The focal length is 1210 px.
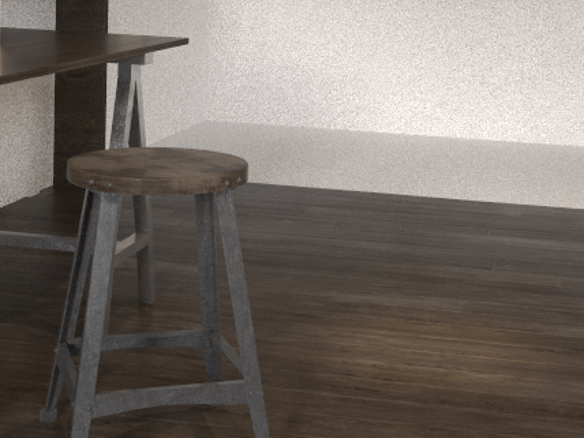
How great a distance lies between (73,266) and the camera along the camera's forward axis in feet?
7.37

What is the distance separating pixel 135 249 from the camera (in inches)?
115

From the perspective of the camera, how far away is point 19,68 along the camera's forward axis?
2208 mm

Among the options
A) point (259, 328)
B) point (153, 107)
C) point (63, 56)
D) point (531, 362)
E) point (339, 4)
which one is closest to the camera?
point (63, 56)

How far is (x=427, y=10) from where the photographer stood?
588 cm

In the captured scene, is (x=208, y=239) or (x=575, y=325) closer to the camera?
(x=208, y=239)

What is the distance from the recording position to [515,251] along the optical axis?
373 cm

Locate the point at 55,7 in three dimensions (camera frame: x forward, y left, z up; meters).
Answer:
(4.34, 0.85, 0.76)

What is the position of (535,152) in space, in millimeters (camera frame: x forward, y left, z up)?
(5631, -1144, 312)

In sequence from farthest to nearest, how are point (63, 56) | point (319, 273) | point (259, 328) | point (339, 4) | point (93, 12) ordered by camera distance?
1. point (339, 4)
2. point (93, 12)
3. point (319, 273)
4. point (259, 328)
5. point (63, 56)

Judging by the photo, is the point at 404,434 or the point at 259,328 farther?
the point at 259,328

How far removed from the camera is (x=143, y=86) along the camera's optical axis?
17.5ft

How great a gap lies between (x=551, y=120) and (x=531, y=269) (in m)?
2.48

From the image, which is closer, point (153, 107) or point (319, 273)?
point (319, 273)

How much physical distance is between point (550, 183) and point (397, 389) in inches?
98.9

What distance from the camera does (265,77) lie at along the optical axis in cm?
614

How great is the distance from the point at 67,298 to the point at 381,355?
804 millimetres

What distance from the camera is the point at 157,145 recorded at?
5449 millimetres

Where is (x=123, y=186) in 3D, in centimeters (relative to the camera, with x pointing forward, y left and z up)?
(200, 28, 5)

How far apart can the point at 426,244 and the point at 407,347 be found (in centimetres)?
99

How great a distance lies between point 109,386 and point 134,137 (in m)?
0.65

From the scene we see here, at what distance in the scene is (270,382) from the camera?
2.57 m

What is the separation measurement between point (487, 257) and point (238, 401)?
1.68 meters
